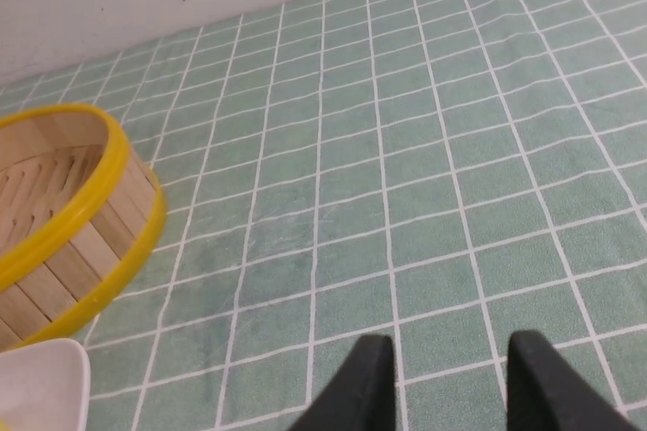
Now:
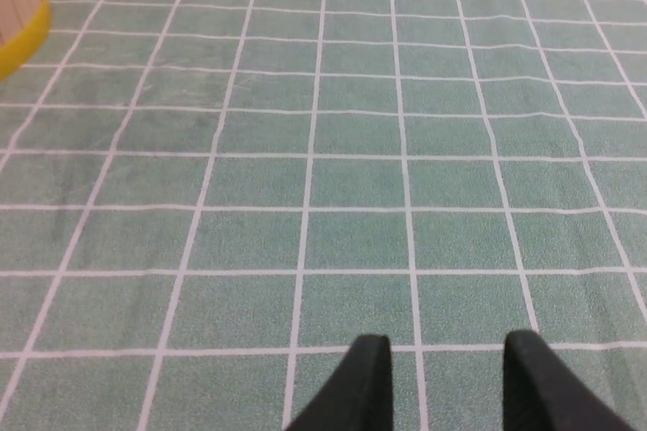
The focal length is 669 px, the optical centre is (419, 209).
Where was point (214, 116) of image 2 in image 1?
[308, 254]
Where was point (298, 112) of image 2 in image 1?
[374, 231]
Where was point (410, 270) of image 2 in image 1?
[493, 359]
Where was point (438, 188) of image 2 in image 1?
[506, 273]
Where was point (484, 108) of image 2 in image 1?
[535, 181]
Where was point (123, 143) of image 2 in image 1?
[242, 299]
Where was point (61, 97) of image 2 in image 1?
[187, 271]
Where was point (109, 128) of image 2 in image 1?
[230, 289]
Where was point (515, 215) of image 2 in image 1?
[579, 282]
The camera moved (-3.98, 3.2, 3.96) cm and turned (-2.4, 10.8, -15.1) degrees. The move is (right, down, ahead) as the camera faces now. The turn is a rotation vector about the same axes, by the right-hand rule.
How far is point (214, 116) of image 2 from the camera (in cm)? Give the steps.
Match in image 1: (308, 254)
Lens distortion: small
Corrected for the turn = (308, 254) rotated by (2.4, -10.8, 15.1) degrees = (170, 179)
Shift in y = 179 - 116 = 63 px
Pixels from centre = 179 - 209 = -30 px
Depth = (focal length * move down - pixels from centre * move ahead) / shift = (669 * 3.2 - (-30) * 3.96) / 63 = (2140.8 - (-118.8)) / 63 = 2259.6 / 63 = 35.9 cm
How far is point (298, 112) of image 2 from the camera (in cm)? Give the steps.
Match in image 1: (374, 231)
Lens distortion: small
Corrected for the turn = (374, 231) rotated by (2.4, -10.8, 15.1) degrees = (245, 174)
Shift in y = 174 - 112 = 62 px
Pixels from centre = 174 - 209 = -35 px
Depth = (focal length * move down - pixels from centre * move ahead) / shift = (669 * 3.2 - (-35) * 3.96) / 62 = (2140.8 - (-138.6)) / 62 = 2279.4 / 62 = 36.8 cm
